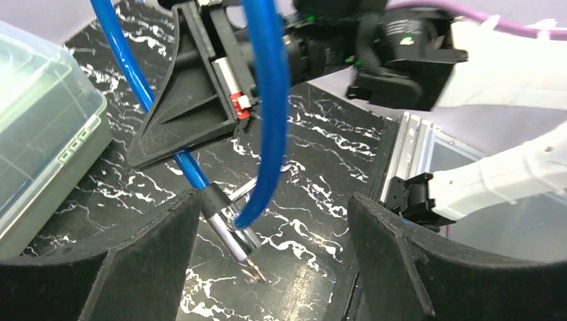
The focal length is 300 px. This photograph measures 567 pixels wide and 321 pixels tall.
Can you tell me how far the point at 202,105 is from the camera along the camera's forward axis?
0.216 metres

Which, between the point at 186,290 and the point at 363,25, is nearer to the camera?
the point at 363,25

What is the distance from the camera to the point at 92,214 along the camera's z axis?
1.558ft

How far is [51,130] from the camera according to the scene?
1.234 feet

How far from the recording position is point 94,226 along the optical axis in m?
0.468

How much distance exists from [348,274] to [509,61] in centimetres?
41.1

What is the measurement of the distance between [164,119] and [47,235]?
391 mm

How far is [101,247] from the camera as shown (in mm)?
76

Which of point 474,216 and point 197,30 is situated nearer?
point 197,30

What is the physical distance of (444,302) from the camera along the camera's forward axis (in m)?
0.063

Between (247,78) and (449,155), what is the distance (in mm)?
649

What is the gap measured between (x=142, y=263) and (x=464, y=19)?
28.4cm

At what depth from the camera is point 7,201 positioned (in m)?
0.351

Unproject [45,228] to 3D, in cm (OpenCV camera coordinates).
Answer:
(-37.0, 10.6, 44.9)

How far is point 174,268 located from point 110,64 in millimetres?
645

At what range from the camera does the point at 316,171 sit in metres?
0.607

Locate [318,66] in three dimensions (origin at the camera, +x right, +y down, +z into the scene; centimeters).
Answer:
(2.9, -7.8, 24.9)

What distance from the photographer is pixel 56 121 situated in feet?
1.239

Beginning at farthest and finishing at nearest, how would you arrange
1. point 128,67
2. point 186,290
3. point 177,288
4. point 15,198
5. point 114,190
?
point 114,190 → point 186,290 → point 15,198 → point 128,67 → point 177,288

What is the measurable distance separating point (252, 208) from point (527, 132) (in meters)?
0.727

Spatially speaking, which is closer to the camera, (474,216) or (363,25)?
(363,25)

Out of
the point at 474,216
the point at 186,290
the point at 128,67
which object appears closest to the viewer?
the point at 128,67

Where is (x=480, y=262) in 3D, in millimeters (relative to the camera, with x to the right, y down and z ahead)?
(42, 22, 64)
